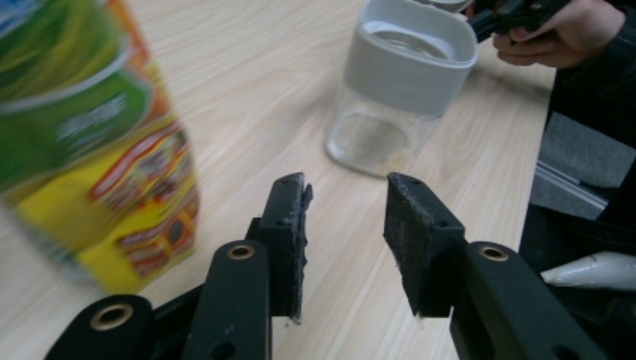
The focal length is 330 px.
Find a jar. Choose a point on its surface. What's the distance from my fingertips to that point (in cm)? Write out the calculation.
Where the fingertips would meet: at (346, 201), depth: about 11.4 cm
Jar: at (402, 83), depth: about 18.5 cm
Forward = object depth - fingertip depth = 18.5 - 11.4 = 7.1 cm
Right of the fingertips: about 3.9 cm
Down from the fingertips: about -6.3 cm
Distance = sqrt(forward^2 + right^2 + down^2) = sqrt(7.1^2 + 3.9^2 + (-6.3)^2) = 10.3 cm
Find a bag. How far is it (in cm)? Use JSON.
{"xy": [90, 141], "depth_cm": 10.4}
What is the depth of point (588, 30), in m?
0.295
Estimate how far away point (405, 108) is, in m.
0.198
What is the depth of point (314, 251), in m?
0.206
